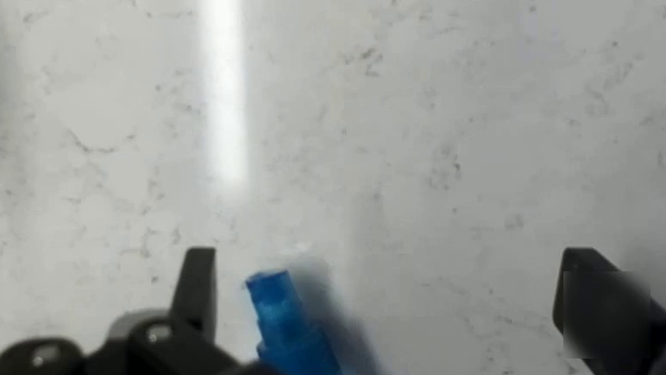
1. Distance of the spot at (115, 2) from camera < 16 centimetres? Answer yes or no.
no
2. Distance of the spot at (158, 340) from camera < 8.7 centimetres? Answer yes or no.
no
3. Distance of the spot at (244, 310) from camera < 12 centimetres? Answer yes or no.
no
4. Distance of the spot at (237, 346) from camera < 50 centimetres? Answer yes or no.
yes
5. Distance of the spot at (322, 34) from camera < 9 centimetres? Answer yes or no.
no
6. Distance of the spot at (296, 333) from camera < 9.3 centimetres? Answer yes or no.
no
